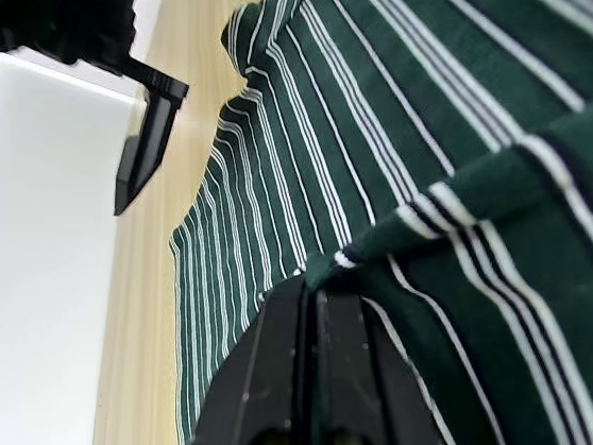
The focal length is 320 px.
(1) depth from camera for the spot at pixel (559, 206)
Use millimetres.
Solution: 74 mm
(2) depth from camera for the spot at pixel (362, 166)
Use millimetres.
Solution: 154 mm
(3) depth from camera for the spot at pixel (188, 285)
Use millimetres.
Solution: 332 mm
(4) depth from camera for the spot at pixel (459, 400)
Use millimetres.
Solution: 87 mm
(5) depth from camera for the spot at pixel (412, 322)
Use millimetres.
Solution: 98 mm
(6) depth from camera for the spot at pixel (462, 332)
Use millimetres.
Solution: 88 mm
